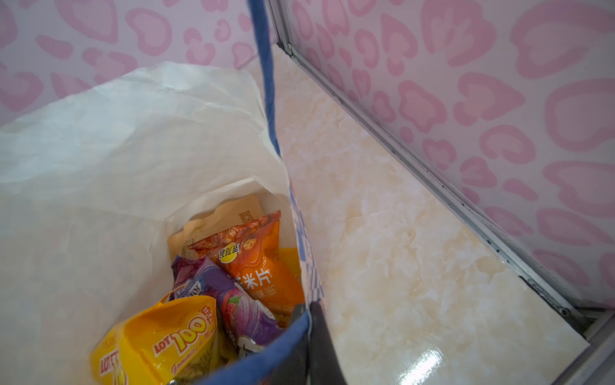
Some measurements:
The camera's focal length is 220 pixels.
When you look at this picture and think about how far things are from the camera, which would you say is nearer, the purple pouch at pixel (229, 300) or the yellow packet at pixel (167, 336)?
the yellow packet
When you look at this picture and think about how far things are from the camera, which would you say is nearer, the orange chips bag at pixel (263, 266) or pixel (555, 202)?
the orange chips bag at pixel (263, 266)
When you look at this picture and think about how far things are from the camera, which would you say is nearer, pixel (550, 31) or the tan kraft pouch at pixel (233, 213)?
pixel (550, 31)
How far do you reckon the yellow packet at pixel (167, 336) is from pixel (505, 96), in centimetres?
39.4 centimetres
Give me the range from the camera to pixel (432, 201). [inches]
13.4 inches
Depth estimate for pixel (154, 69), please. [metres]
0.124 metres
